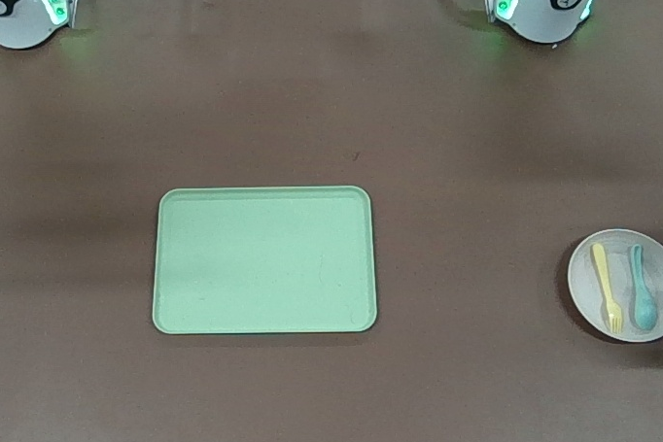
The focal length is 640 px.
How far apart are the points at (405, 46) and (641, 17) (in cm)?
48.7
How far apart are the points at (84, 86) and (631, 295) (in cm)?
108.2
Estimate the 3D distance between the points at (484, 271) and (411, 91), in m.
0.39
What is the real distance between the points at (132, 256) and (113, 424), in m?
0.29
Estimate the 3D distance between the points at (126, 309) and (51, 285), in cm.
14.4
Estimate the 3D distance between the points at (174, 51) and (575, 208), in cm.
82.5
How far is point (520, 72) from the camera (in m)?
1.26
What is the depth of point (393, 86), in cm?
125.9
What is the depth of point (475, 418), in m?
1.03
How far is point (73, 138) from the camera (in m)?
1.23
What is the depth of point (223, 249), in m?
1.14
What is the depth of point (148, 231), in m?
1.16
